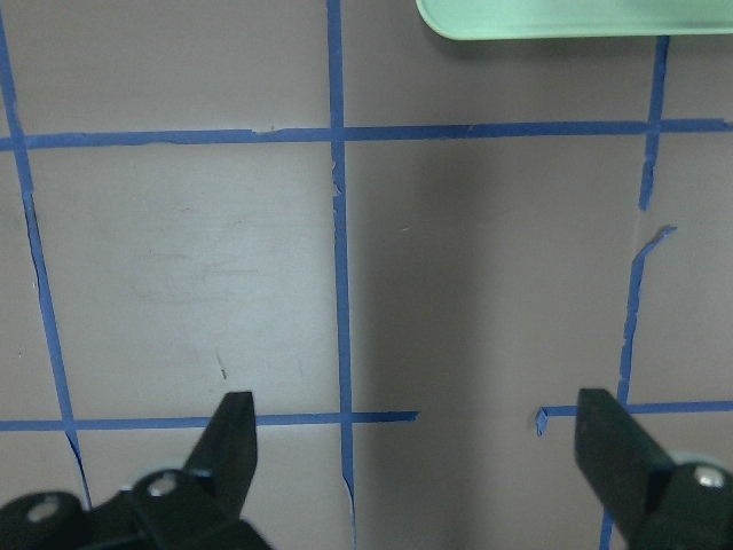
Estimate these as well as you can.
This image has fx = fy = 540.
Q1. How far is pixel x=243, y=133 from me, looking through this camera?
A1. ~40.1 cm

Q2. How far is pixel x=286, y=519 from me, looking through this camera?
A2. ~49.3 cm

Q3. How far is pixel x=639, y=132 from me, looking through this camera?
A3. ~40.7 cm

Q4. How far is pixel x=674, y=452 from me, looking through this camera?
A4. ~48.1 cm

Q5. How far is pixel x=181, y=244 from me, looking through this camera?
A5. ~42.2 cm

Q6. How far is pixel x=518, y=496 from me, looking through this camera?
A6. ~49.1 cm

